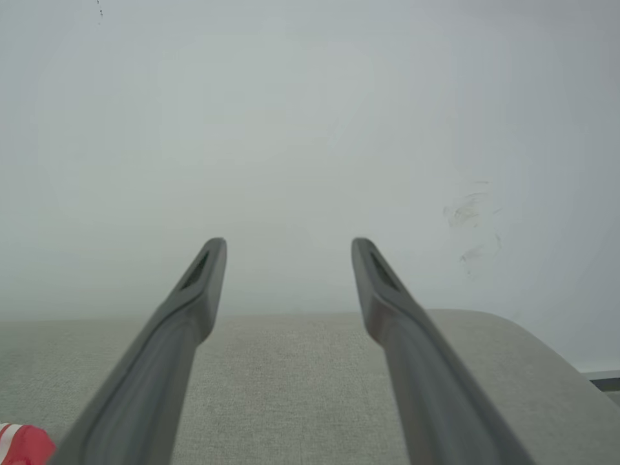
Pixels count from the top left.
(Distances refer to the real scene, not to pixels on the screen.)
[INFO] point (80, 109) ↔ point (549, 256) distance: 0.958 m
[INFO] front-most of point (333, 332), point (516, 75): point (333, 332)
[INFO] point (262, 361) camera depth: 0.371 m
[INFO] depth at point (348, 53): 0.539 m
